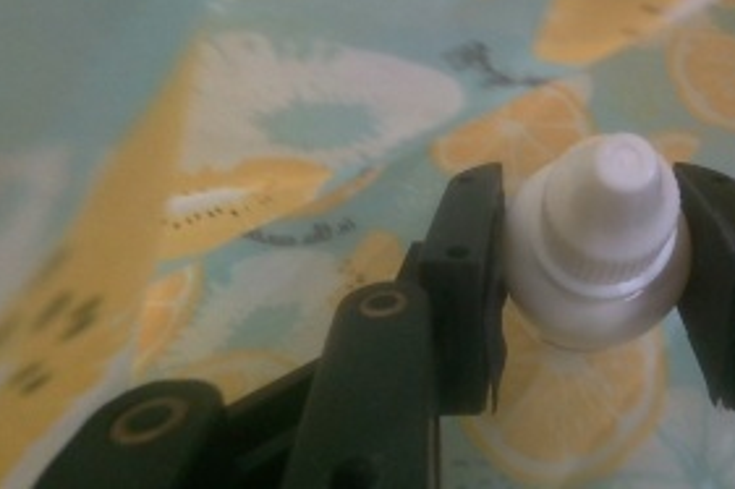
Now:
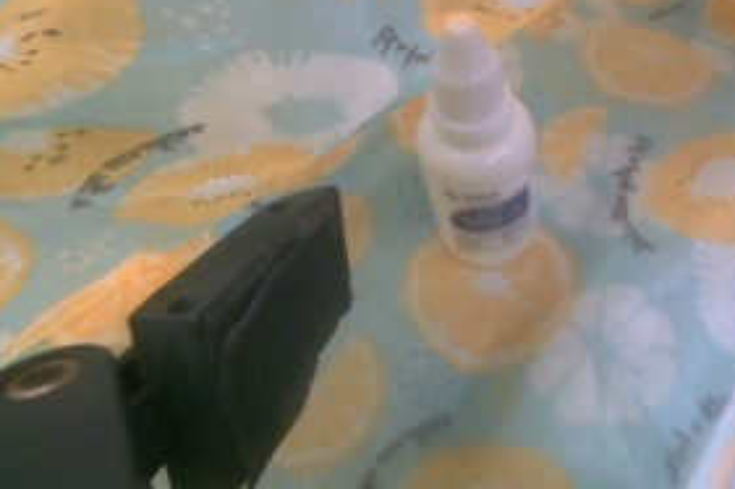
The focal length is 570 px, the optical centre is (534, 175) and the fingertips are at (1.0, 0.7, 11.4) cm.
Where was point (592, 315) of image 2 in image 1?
[693, 436]
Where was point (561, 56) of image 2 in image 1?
[641, 65]
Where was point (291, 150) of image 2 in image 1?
[296, 165]
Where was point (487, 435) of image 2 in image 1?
out of view
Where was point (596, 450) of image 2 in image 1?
out of view
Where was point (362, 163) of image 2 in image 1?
[392, 186]
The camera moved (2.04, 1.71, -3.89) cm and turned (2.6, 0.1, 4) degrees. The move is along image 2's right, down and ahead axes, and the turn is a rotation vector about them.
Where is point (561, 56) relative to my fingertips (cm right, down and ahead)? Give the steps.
Same point in image 1: (641, 65)
Lens distortion: small
Corrected for the turn = (641, 65) rotated by (-2.6, -0.1, -4) degrees = (632, 85)
Parallax in x = 632 − 561 = 71 px
Pixels from centre = 632 − 534 = 98 px
Depth = (focal length × move right − pixels from centre × move ahead) / parallax = (570 × 2.04 − 98 × (-3.89)) / 71 = (1162.8 − (-381.22)) / 71 = 1544.02 / 71 = 21.7 cm
Right of the camera = (x − centre x) × depth / focal length = (561 − 534) × 21.7 / 570 = 1.0 cm
Down from the camera = (y − centre y) × depth / focal length = (56 − 175) × 21.7 / 570 = -4.5 cm
Offset = (right, down, depth) − fingertips = (1.0, -4.5, 21.7) − (1.0, 0.7, 11.4) = (0.0, -5.2, 10.3) cm
Between the fingers? no
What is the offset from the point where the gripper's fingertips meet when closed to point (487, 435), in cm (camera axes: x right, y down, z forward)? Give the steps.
Same point in image 1: out of view, so can't triangulate
Depth ≈ 14.5 cm
Right of the camera = (x − centre x) × depth / focal length = (487 − 534) × 14.5 / 570 = -1.2 cm
Down from the camera = (y − centre y) × depth / focal length = (435 − 175) × 14.5 / 570 = 6.6 cm
Offset = (right, down, depth) − fingertips = (-1.2, 6.6, 14.5) − (1.0, 0.7, 11.4) = (-2.2, 5.9, 3.1) cm
Between the fingers? no
